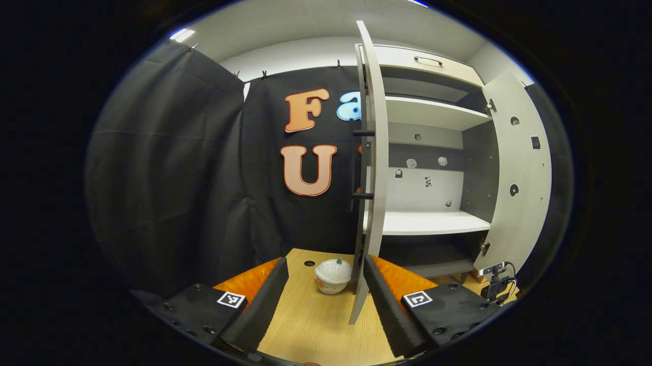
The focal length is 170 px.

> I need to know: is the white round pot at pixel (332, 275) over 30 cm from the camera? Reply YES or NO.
YES
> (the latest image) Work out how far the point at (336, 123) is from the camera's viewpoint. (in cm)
84.4 cm
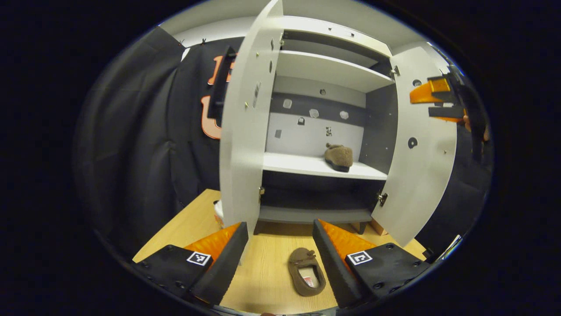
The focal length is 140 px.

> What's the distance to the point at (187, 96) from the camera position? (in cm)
70.4 cm
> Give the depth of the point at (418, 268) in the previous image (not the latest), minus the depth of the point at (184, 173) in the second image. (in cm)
-35.6 cm
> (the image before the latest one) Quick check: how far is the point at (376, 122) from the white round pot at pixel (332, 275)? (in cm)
52.4 cm
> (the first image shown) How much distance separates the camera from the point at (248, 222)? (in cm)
85.1 cm
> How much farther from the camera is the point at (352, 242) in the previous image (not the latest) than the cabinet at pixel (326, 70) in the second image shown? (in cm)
45.8 cm
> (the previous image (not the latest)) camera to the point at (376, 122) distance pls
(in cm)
17.6 cm
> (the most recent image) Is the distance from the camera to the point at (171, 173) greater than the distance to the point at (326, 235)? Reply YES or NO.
YES
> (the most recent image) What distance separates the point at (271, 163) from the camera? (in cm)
42.5 cm
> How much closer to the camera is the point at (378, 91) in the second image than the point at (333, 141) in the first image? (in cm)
41.4 cm
